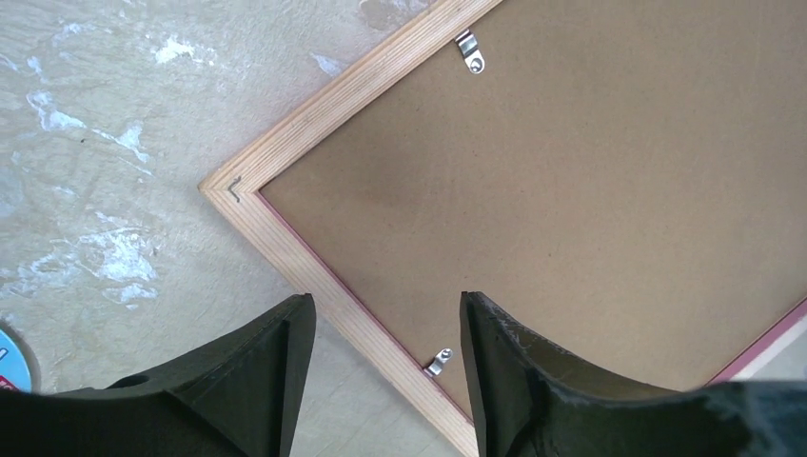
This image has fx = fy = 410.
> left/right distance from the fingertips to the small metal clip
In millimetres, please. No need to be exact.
23 millimetres to the right
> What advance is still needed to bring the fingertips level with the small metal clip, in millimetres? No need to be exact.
20 millimetres
